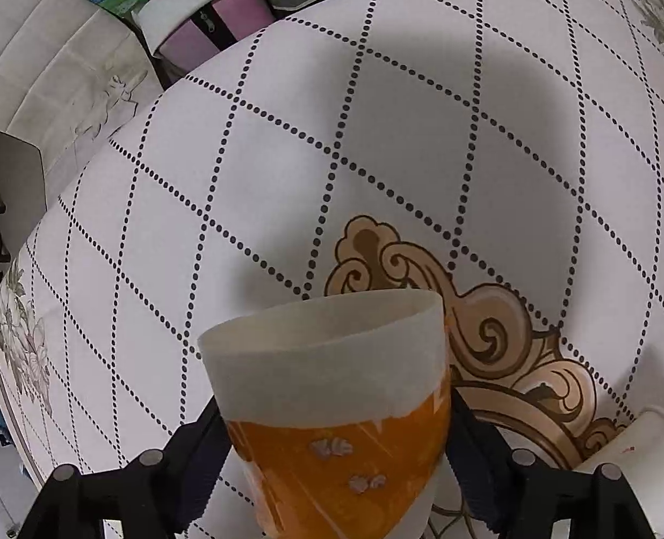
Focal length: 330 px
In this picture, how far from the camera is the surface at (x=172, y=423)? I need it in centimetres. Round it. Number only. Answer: 15
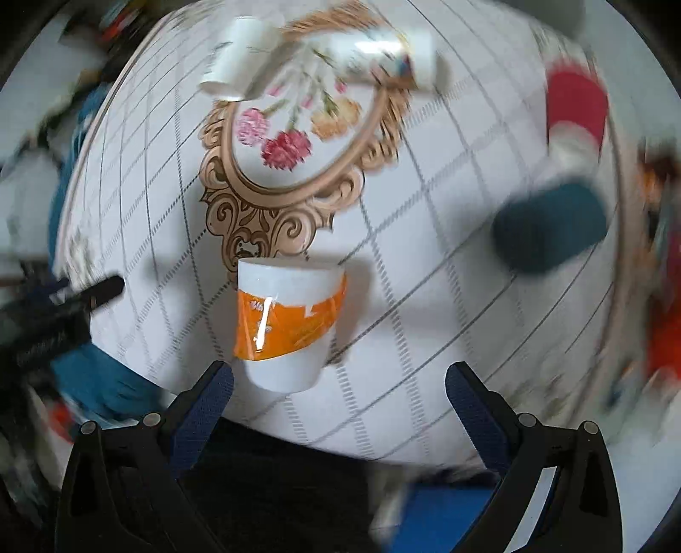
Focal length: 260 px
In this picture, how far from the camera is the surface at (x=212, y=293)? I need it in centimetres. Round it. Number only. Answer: 19
